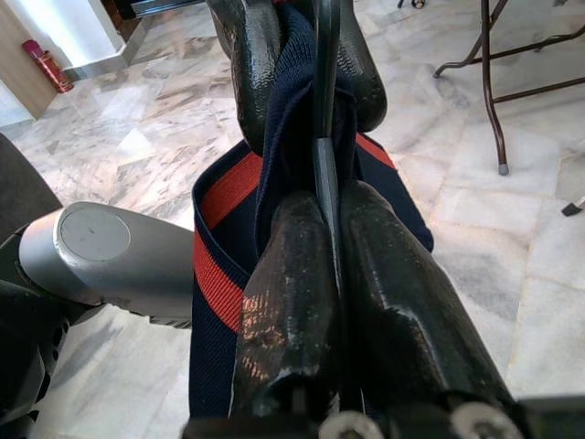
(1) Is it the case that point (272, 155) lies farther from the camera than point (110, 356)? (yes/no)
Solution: no
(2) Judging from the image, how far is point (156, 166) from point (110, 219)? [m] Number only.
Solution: 1.497
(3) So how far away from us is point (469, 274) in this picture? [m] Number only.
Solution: 0.970
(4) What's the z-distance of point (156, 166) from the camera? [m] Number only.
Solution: 1.680
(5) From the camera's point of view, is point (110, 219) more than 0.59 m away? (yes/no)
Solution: no
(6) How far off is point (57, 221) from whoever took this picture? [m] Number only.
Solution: 0.261
